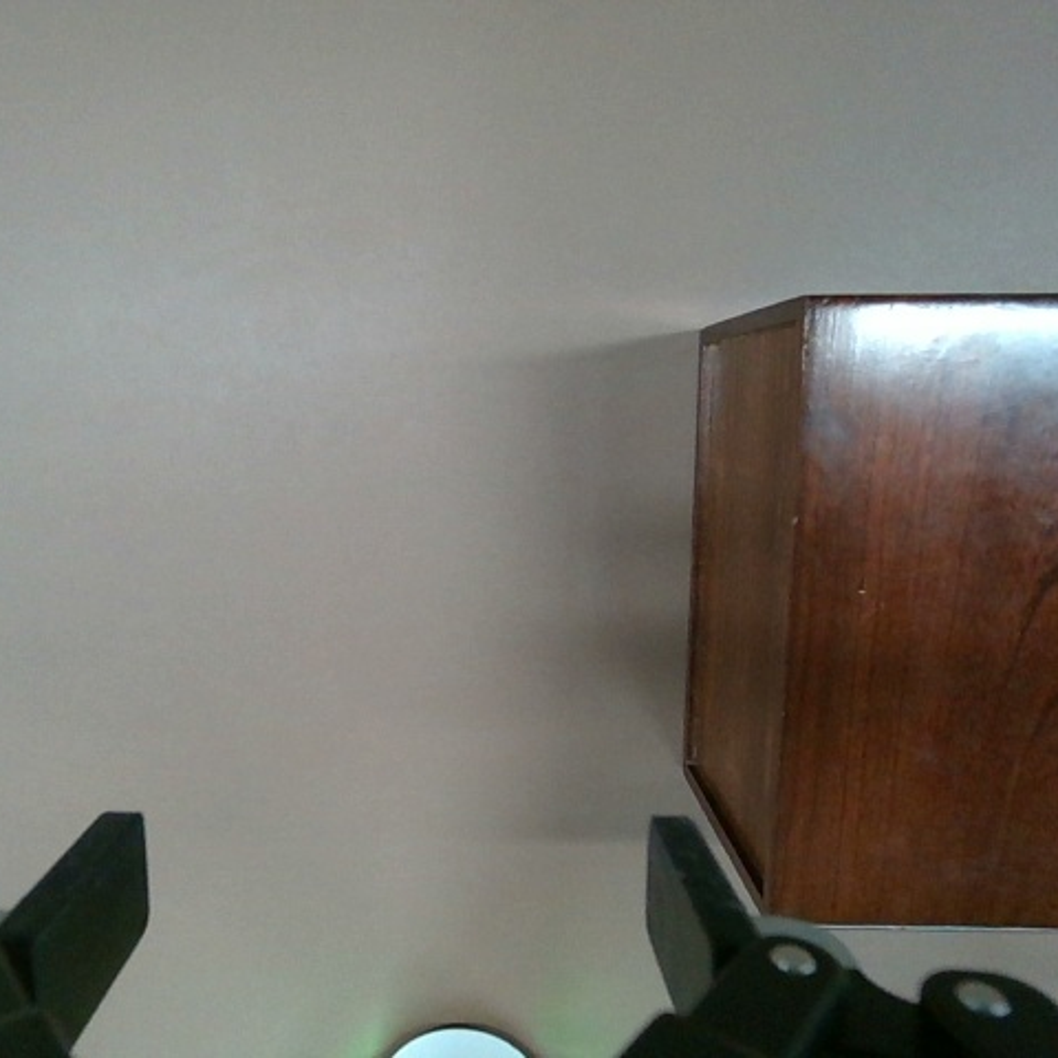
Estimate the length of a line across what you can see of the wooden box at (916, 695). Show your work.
Actual size: about 33.6 cm
Edges: (916, 298), (916, 922)
Size in the image = 922 - 298 = 624 px
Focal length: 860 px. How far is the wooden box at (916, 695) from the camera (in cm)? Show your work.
Depth = focal length * actual size / size in the image = 860 * 33.6 / 624 = 46.3 cm
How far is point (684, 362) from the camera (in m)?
0.635
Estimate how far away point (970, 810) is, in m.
0.459
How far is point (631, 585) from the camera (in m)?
0.663
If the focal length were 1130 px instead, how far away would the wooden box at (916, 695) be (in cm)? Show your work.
Depth = focal length * actual size / size in the image = 1130 * 33.6 / 624 = 60.8 cm
